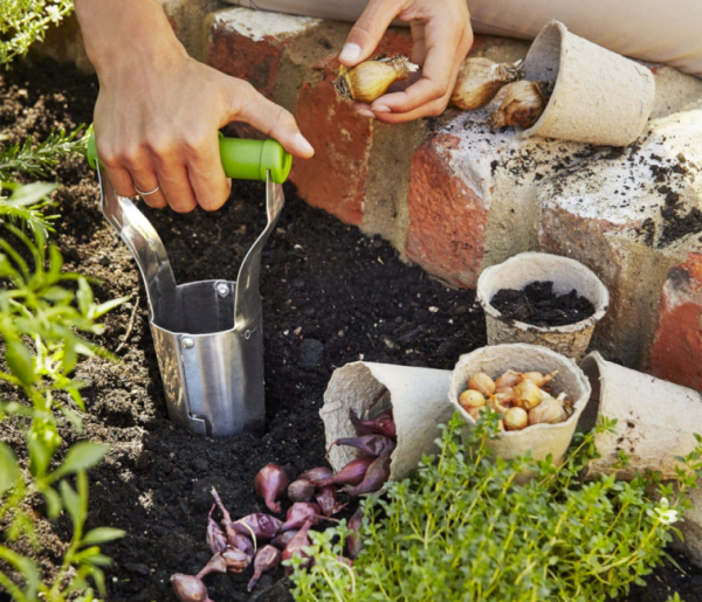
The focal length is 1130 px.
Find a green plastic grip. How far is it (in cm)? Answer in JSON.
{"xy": [240, 158], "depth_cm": 66.0}
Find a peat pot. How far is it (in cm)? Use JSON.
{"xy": [562, 285], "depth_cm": 70.5}
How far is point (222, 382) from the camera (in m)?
0.699
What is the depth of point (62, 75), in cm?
96.3
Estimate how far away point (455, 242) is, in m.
0.772
